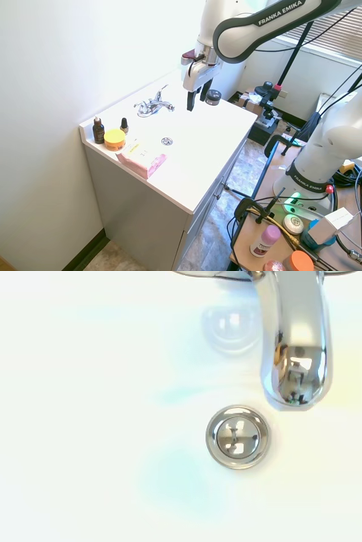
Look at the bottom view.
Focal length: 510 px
need width of the drain at pixel (239, 437)
Use meters.
0.061 metres.

depth of the drain at pixel (239, 437)
Use meters.
0.489 metres.

